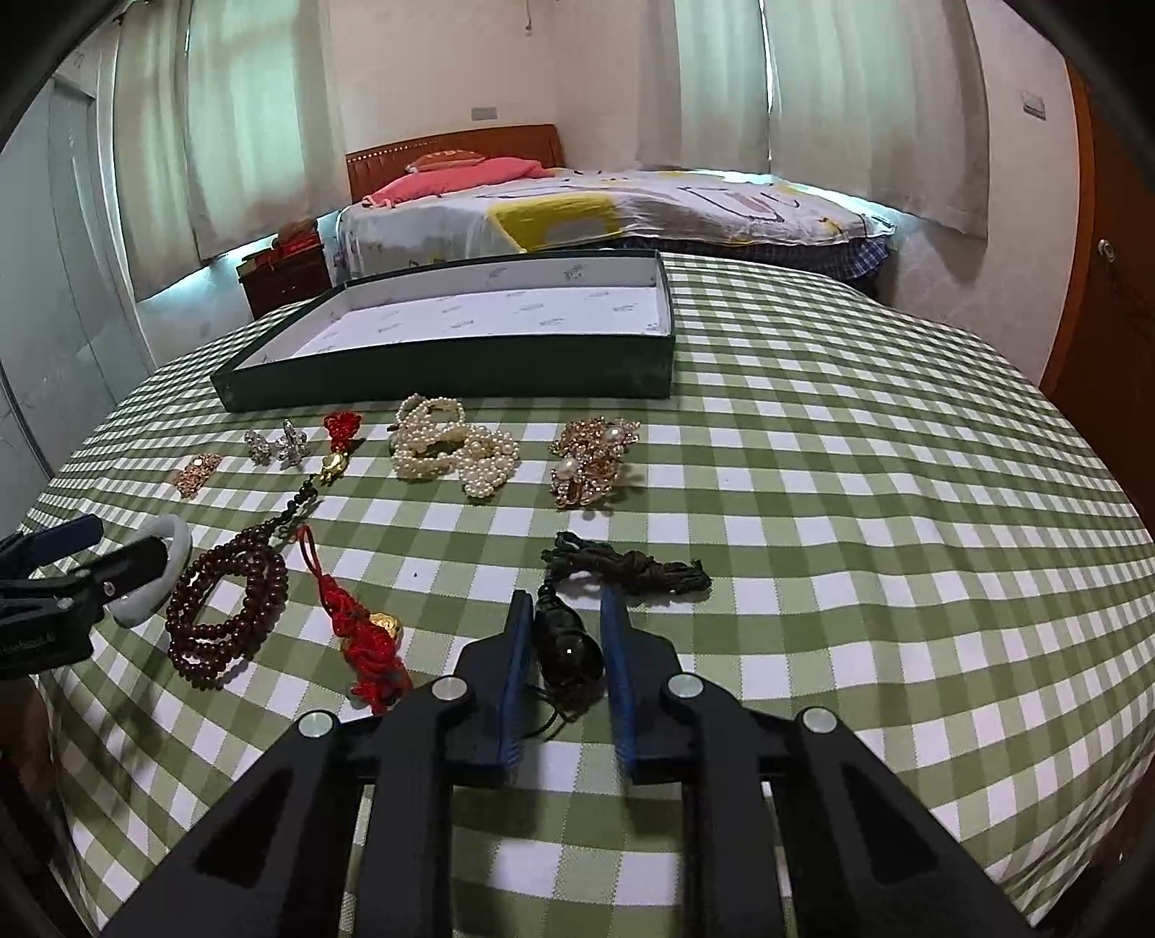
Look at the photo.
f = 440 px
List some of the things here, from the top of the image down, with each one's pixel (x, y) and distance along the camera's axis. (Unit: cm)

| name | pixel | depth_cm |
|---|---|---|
| bed | [766, 220] | 80.7 |
| wooden nightstand | [302, 275] | 169.9 |
| dark green box | [569, 323] | 30.3 |
| red knotted cord charm | [341, 427] | 20.6 |
| pearl necklace | [430, 438] | 19.1 |
| silver brooch | [292, 447] | 20.7 |
| silver brooch | [260, 451] | 21.5 |
| gold hair clip | [190, 479] | 20.8 |
| red knotted cord charm | [369, 648] | 11.4 |
| dark red bead bracelet | [201, 654] | 11.7 |

